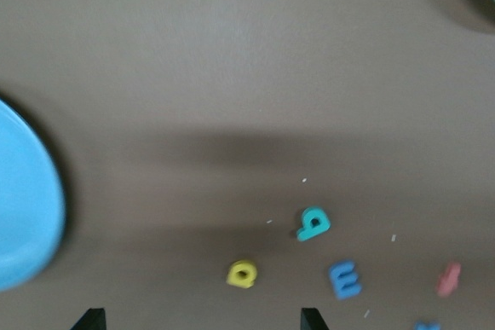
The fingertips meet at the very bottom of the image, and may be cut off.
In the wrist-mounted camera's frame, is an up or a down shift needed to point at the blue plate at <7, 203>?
up
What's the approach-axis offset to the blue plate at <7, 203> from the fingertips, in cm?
14.1
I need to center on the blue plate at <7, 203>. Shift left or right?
left
